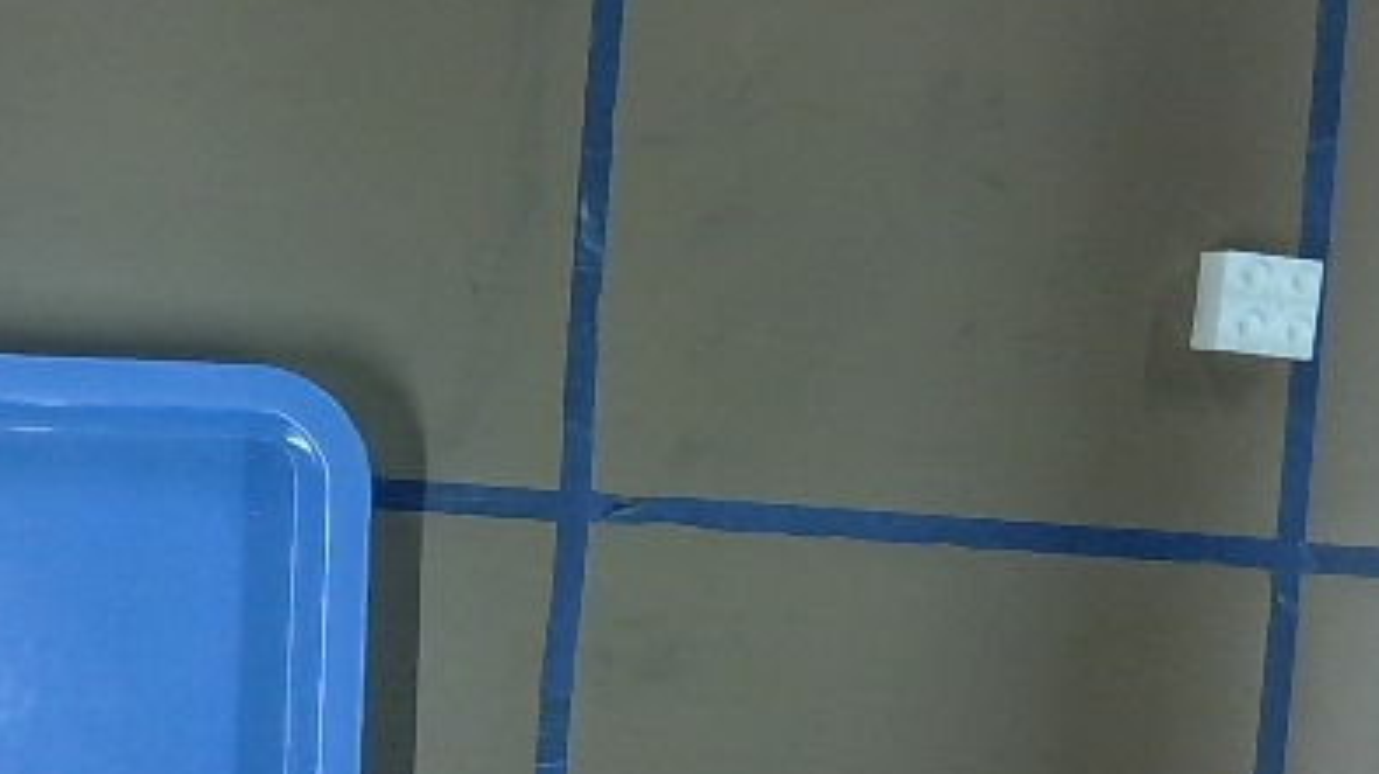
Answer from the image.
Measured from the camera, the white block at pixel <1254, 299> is 52.4cm away.
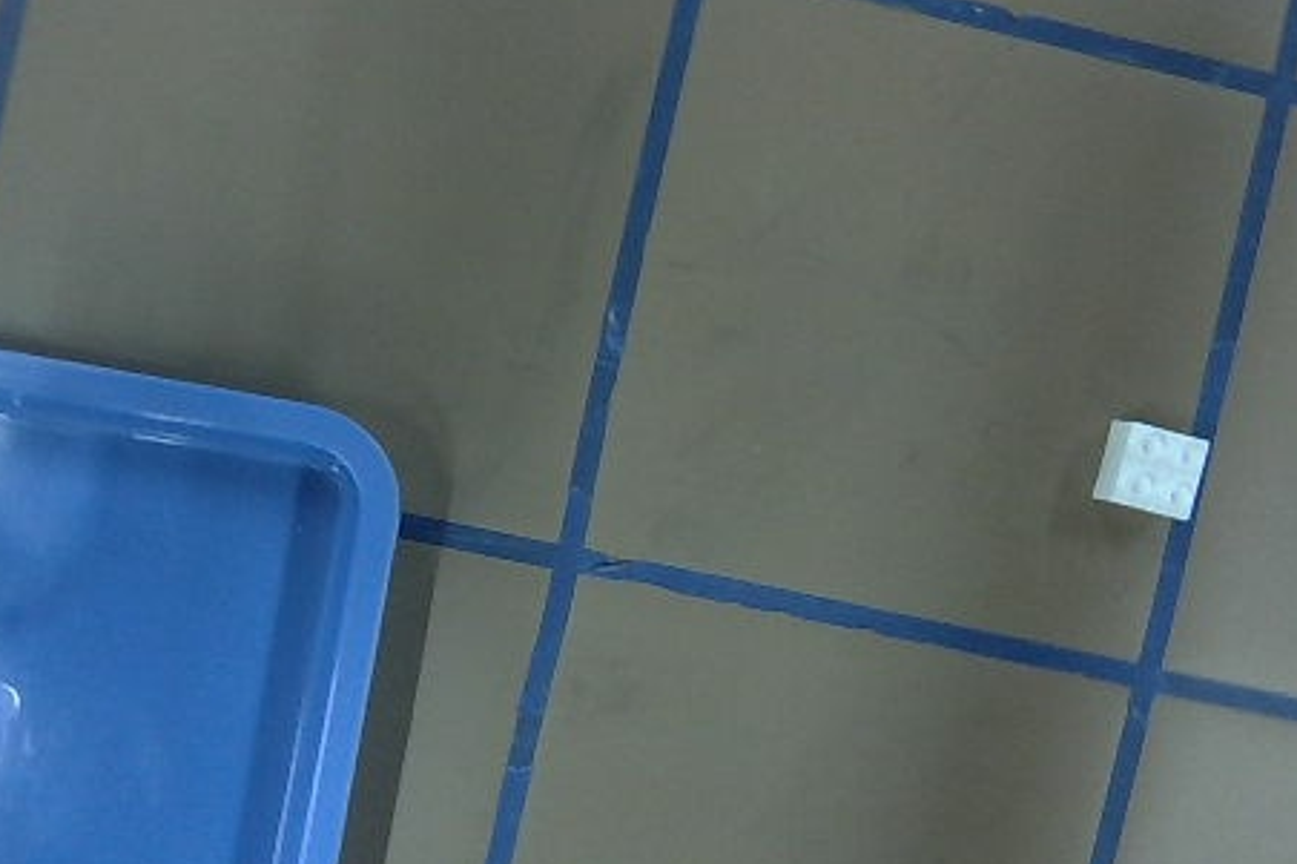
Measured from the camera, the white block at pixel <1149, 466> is 51.9cm away.
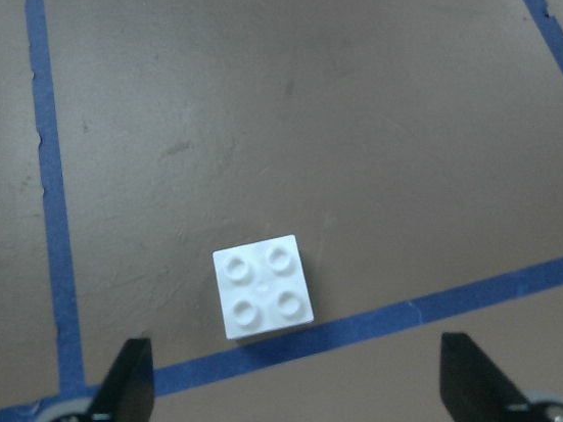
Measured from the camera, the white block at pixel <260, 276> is 17.1cm away.
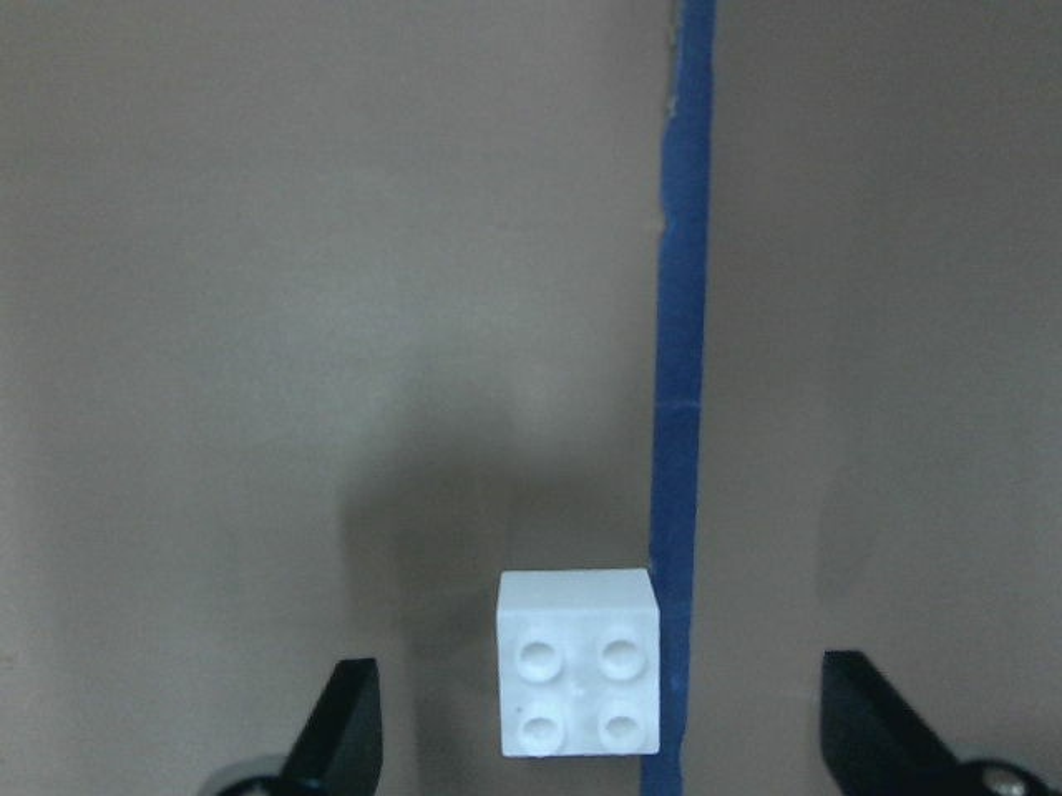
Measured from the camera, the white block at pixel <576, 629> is 15.0cm away.
